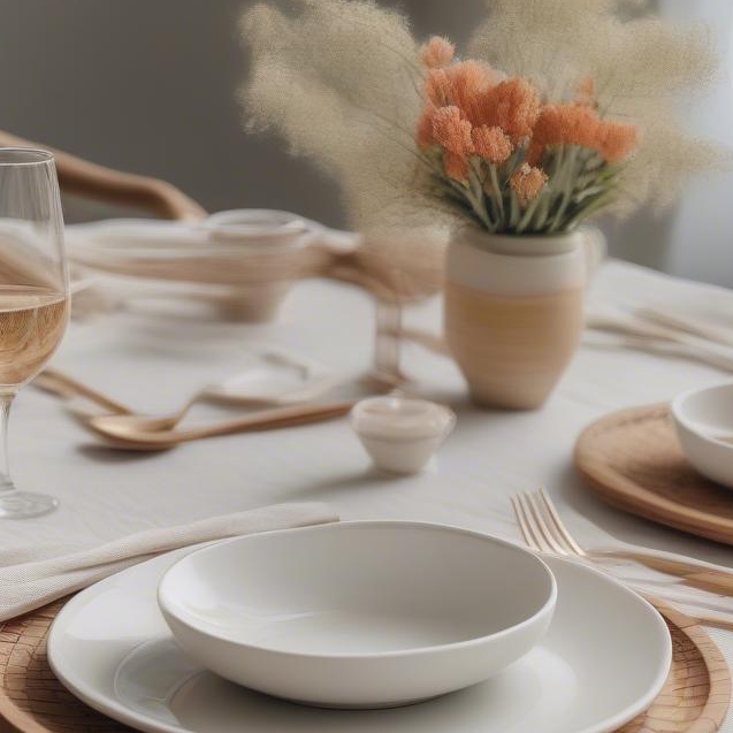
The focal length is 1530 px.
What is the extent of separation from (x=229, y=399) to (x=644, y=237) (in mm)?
2302

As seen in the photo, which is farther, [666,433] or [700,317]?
[700,317]

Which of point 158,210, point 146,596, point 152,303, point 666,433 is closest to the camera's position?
point 146,596

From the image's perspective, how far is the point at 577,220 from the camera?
1224 mm

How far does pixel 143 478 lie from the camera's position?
41.9 inches

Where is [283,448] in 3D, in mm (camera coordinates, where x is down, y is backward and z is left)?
(61, -1139, 62)

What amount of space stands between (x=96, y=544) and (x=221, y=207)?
294 centimetres

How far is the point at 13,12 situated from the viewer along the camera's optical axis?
333cm

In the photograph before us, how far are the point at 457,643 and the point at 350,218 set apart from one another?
670 millimetres

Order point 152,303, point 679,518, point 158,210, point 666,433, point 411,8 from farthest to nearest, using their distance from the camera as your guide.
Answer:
point 411,8 > point 158,210 > point 152,303 > point 666,433 > point 679,518

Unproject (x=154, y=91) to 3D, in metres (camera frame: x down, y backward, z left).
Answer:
(-0.64, -3.58, 0.50)

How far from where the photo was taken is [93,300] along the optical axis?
58.3 inches

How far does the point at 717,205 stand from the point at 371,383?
6.81 feet

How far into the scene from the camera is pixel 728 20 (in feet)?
10.3

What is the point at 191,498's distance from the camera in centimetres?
103

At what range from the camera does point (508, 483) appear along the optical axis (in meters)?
1.08

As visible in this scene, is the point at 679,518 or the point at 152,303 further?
the point at 152,303

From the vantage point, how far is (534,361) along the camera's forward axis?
1.23 metres

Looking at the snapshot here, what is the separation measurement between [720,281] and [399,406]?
2242 millimetres

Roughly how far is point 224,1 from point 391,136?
2543 millimetres

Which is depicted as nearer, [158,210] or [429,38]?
[429,38]

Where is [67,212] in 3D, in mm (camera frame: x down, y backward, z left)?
(-345, -3426, 669)

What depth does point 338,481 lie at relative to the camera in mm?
1074
